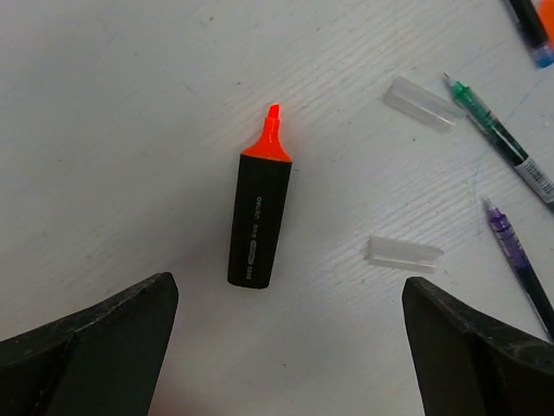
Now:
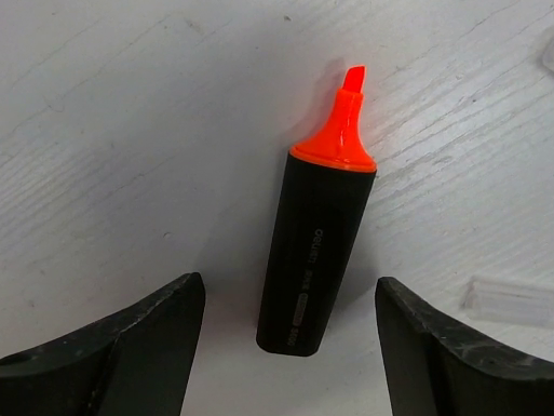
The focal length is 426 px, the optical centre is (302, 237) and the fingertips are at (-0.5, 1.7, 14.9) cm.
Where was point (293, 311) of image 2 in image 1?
[247, 254]
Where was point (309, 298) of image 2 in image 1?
[257, 244]
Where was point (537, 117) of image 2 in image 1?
[390, 132]
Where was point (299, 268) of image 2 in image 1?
[250, 223]
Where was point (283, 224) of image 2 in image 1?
[240, 196]
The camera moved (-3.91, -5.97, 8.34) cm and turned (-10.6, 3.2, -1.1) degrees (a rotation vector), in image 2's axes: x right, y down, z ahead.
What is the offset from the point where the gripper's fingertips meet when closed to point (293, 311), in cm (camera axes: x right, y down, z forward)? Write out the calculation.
Match in image 1: (247, 254)
Lens distortion: small
Without the rotation = (247, 254) rotated by (10.6, -3.2, 1.1) degrees = (222, 173)
Parallax in y = 173 - 311 = -138 px
Pixels from centre = 173 - 237 = -64 px
Depth = (focal length * move down - pixels from centre * move ahead) / parallax = (426 * (-5.97) - (-64) * 8.34) / (-138) = (-2543.22 - (-533.76)) / (-138) = -2009.46 / (-138) = 14.6 cm
Right of the camera = (x - centre x) * depth / focal length = (293 - 302) * 14.6 / 426 = -0.3 cm
Down from the camera = (y - centre y) * depth / focal length = (311 - 237) * 14.6 / 426 = 2.5 cm
From the fingertips = (right, down, depth) - fingertips = (-0.3, 2.5, 14.6) - (-0.5, 1.7, 14.9) = (0.2, 0.8, -0.3) cm
Would closing now pinch that exact spot? yes
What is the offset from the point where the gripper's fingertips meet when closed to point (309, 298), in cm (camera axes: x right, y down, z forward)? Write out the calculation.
Match in image 1: (257, 244)
Lens distortion: small
Without the rotation = (257, 244) rotated by (10.6, -3.2, 1.1) degrees = (233, 163)
Parallax in y = 163 - 298 = -135 px
Pixels from centre = 163 - 237 = -74 px
Depth = (focal length * move down - pixels from centre * move ahead) / parallax = (426 * (-5.97) - (-74) * 8.34) / (-135) = (-2543.22 - (-617.16)) / (-135) = -1926.06 / (-135) = 14.3 cm
Right of the camera = (x - centre x) * depth / focal length = (309 - 302) * 14.3 / 426 = 0.2 cm
Down from the camera = (y - centre y) * depth / focal length = (298 - 237) * 14.3 / 426 = 2.0 cm
From the fingertips = (right, down, depth) - fingertips = (0.2, 2.0, 14.3) - (-0.5, 1.7, 14.9) = (0.7, 0.3, -0.6) cm
Would closing now pinch that exact spot? yes
